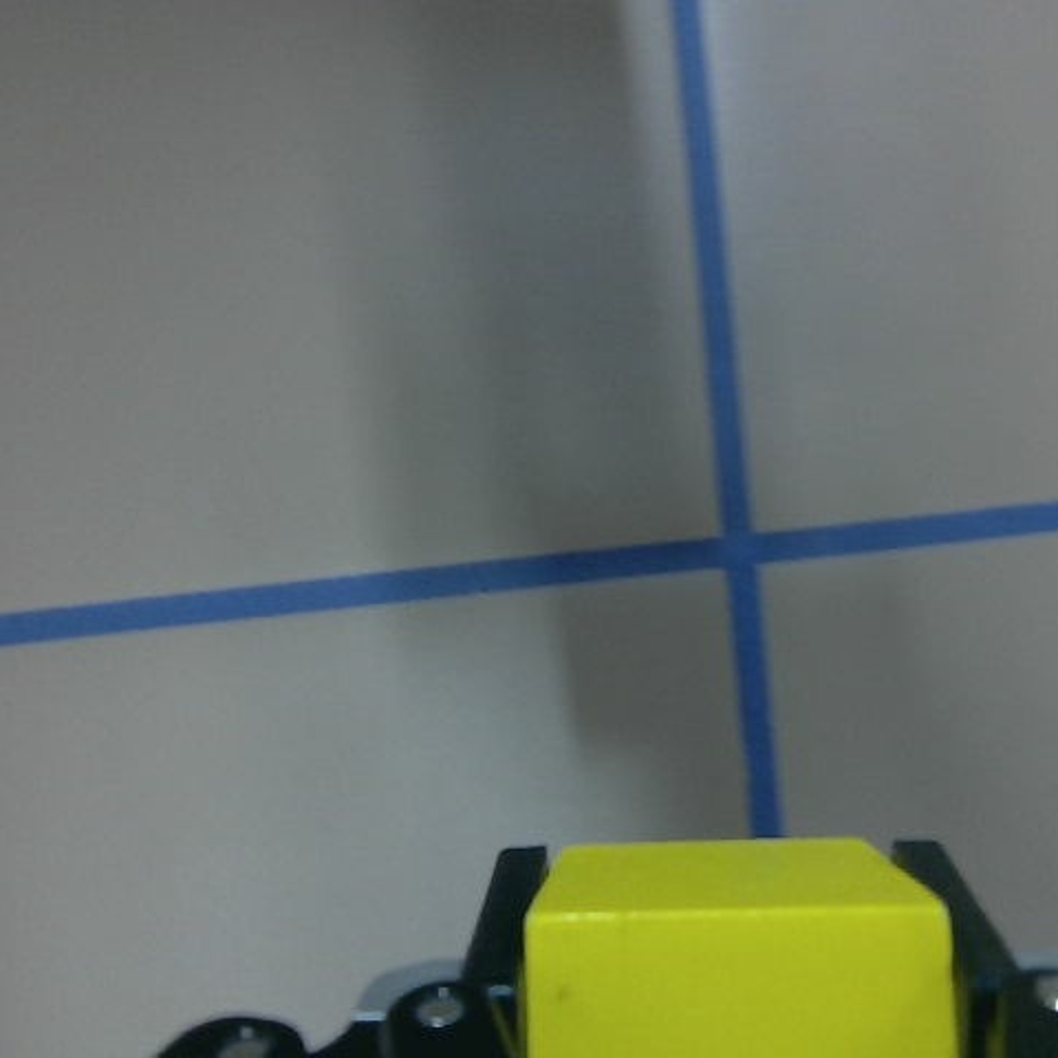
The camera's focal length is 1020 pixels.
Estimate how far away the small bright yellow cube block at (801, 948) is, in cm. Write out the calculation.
True size ≈ 5.3 cm
Edge pixels: (525, 948), (951, 948)
Size in the image = 951 - 525 = 426 px
Depth = focal length * true size / size in the image = 1020 * 5.3 / 426 = 12.7 cm
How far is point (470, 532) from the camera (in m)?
0.314
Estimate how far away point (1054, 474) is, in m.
0.321
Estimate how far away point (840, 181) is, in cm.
32.5
